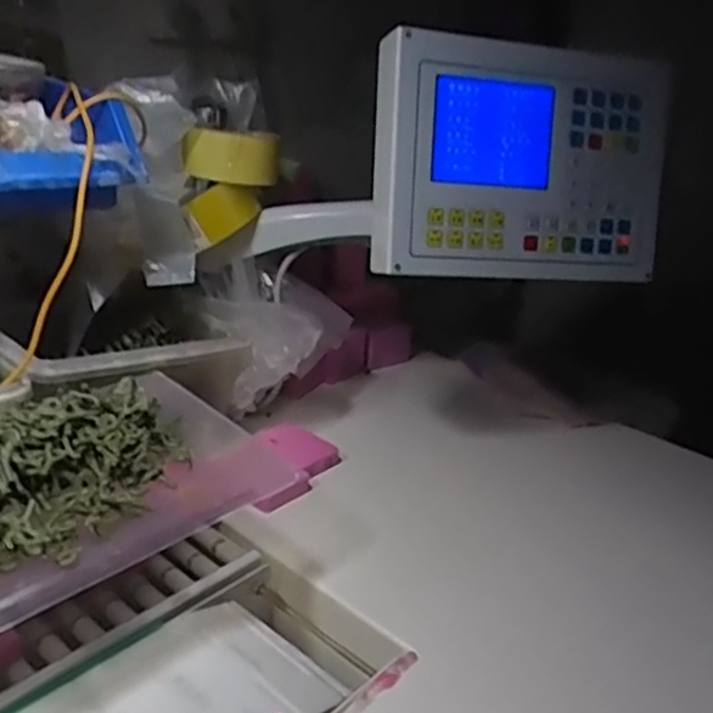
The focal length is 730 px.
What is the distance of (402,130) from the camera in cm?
54.3

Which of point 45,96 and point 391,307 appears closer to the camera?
point 45,96

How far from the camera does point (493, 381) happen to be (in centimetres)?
86.7

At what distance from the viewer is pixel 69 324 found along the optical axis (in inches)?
25.07

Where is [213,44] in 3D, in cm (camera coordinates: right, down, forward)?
(-20.4, -44.5, 104.0)

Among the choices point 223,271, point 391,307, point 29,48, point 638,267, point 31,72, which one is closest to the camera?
point 31,72

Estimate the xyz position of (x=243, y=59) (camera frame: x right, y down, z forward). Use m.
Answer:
(-0.160, -0.424, 1.041)

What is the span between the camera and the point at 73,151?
0.508 meters

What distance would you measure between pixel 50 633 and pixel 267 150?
415 mm

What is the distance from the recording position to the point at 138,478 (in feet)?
1.466

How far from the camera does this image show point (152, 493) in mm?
442

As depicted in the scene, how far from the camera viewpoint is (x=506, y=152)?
1.872ft

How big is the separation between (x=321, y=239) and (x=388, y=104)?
165 millimetres

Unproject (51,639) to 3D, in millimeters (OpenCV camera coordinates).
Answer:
(-193, 179, 463)

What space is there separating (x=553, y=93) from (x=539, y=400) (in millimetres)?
360

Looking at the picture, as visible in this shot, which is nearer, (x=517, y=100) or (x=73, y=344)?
(x=517, y=100)

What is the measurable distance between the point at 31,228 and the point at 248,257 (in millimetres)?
194

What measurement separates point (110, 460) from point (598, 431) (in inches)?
21.24

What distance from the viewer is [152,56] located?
97.0cm

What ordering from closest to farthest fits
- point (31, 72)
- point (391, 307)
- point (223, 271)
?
1. point (31, 72)
2. point (223, 271)
3. point (391, 307)

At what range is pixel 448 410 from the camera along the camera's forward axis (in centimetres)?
82.4

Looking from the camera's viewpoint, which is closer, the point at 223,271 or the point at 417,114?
the point at 417,114

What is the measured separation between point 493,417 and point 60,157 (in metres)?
0.524
